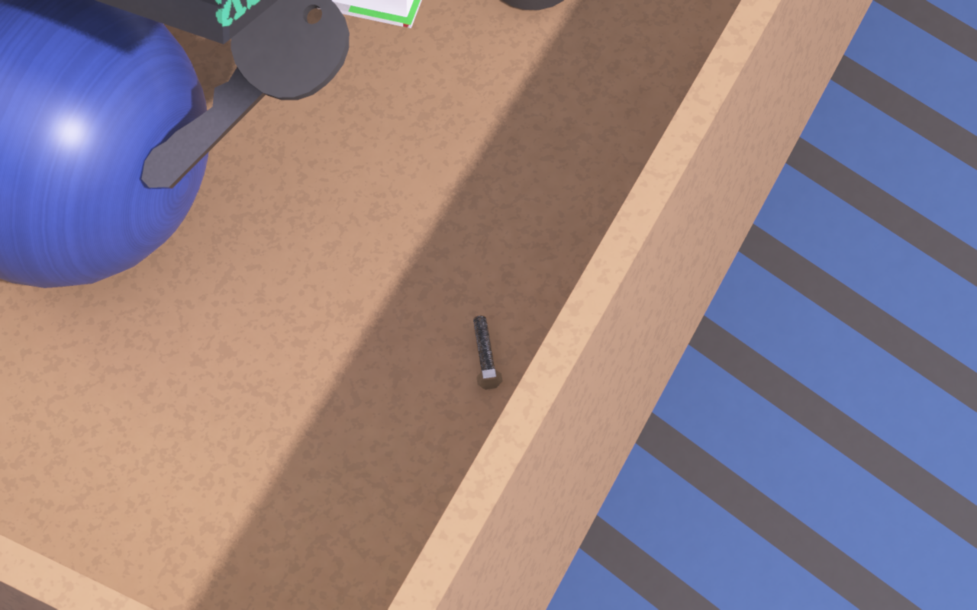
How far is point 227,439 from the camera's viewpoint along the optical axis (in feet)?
1.389

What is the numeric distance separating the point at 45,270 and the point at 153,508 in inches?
2.14

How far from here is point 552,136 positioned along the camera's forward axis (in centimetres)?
46.2

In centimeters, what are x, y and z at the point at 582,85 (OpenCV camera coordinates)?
(2.2, -5.2, 47.0)

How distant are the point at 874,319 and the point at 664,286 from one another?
6.8 centimetres

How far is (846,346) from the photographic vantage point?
0.432 m

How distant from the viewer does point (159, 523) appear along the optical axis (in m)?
0.414

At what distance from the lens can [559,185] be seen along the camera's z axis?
0.455 meters

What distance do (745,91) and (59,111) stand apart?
5.34 inches

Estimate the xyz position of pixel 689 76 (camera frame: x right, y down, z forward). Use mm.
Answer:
(48, -54, 470)

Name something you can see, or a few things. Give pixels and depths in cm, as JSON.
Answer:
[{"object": "bolt", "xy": [485, 356], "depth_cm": 42.7}]

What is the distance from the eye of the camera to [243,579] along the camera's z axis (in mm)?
406

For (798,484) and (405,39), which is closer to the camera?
(798,484)

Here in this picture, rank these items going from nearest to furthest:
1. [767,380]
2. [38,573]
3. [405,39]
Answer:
[38,573]
[767,380]
[405,39]

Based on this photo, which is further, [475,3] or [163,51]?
[475,3]

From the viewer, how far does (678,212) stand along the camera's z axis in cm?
37.5

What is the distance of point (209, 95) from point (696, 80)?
143 millimetres

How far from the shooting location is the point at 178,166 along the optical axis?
15.87 inches
